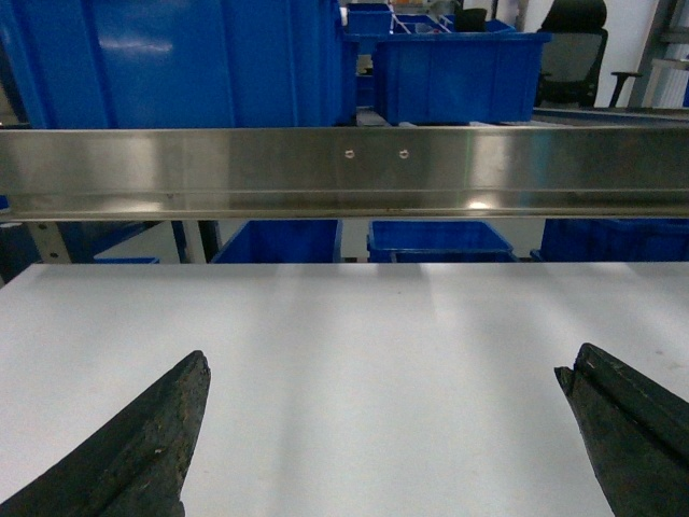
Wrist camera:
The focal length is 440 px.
### Which one is closer up, the point at (421, 480) or the point at (649, 369)? Tell me briefly.
I'd say the point at (421, 480).

### Say the depth of the point at (605, 463). Tell me briefly.
It's roughly 8.4 cm from the lens.

### What's the distance to the point at (430, 411) from the camera position? Tell me briefly.
Depth: 36.0 cm.

